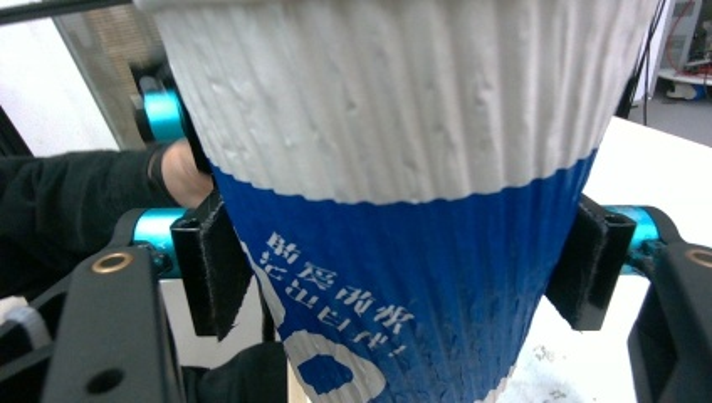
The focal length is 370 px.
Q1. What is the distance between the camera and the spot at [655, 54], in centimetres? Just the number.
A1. 190.7

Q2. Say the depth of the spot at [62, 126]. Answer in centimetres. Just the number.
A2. 214.8

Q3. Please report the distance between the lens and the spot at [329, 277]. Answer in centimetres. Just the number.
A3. 6.4

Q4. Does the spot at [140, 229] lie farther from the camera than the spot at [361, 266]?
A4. Yes.

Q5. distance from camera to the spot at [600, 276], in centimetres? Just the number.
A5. 7.5

